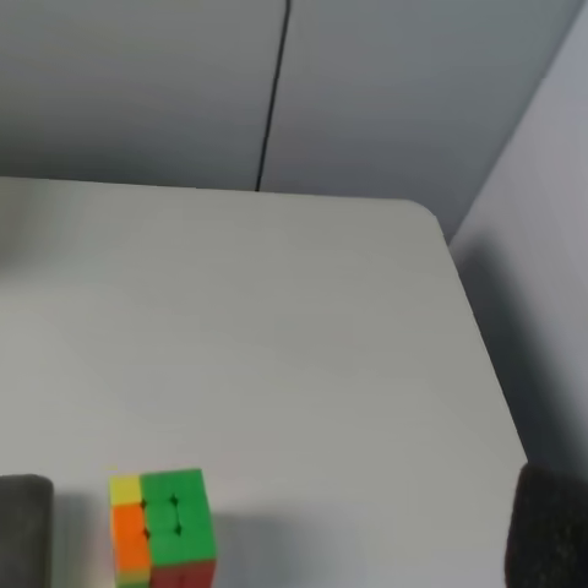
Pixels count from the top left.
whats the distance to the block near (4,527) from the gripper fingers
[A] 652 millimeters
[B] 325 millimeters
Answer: [B] 325 millimeters
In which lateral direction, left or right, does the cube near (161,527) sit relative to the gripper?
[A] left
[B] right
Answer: [A] left
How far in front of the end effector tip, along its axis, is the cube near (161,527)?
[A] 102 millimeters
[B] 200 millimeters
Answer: [B] 200 millimeters
